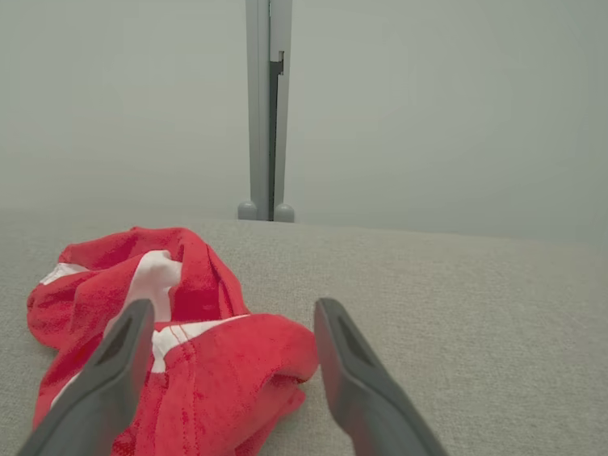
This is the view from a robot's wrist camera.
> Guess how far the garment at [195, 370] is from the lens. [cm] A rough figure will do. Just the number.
17
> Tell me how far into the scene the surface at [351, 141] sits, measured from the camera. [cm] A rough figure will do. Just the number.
73
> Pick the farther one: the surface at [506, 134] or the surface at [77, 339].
surface at [506, 134]
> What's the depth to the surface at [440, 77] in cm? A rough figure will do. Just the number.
68
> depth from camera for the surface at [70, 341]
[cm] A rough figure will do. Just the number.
20
